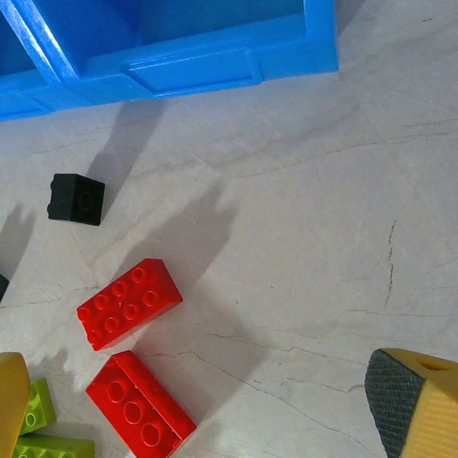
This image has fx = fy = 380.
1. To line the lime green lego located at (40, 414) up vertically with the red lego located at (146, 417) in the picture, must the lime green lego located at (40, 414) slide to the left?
No
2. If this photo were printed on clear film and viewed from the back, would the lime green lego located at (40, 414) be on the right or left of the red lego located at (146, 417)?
Right
